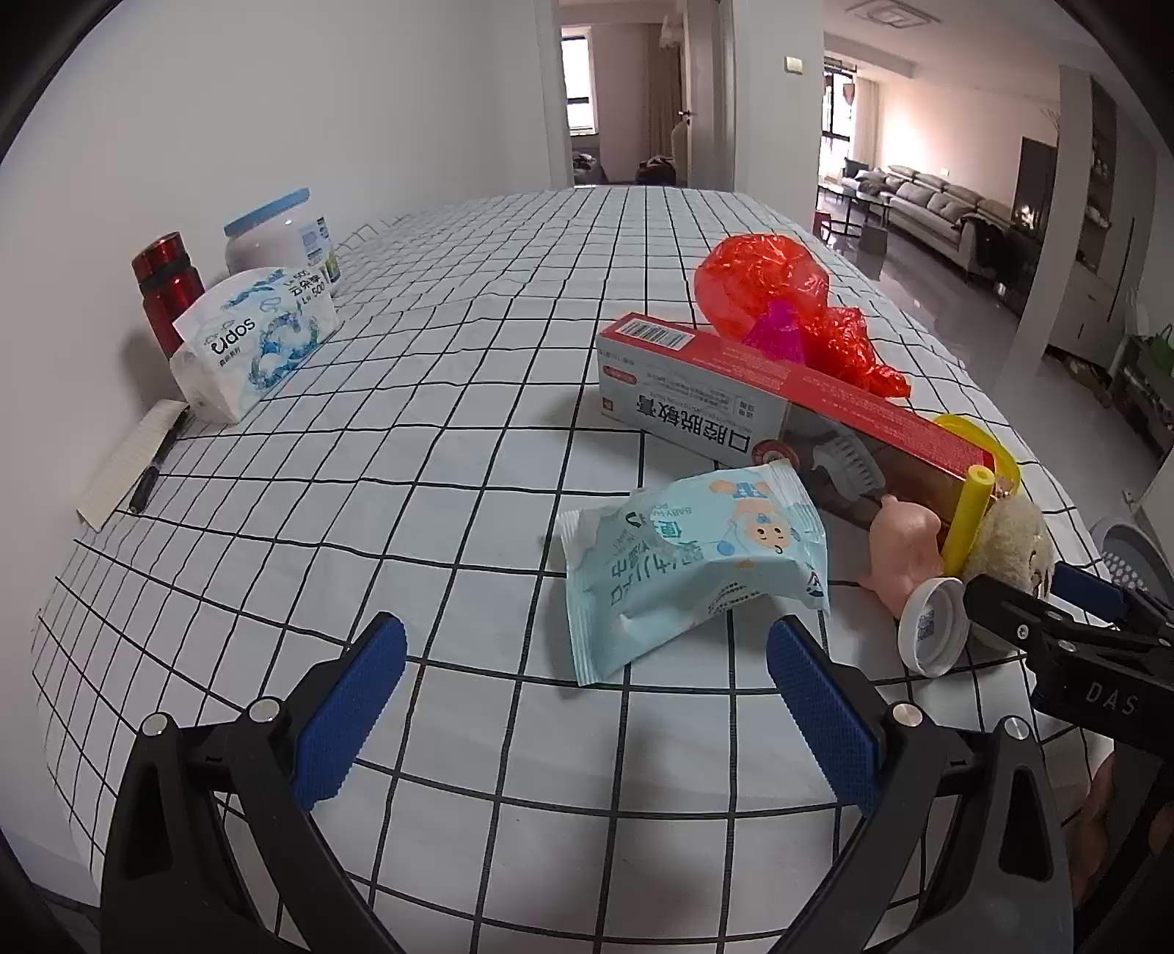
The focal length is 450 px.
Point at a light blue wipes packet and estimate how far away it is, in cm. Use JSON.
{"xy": [654, 564], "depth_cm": 14.2}
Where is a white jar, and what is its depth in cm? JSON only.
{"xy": [283, 233], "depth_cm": 37.4}
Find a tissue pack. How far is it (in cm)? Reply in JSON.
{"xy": [250, 329], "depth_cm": 28.6}
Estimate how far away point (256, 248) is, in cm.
36.3
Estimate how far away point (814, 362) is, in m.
0.247
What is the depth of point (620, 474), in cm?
22.7
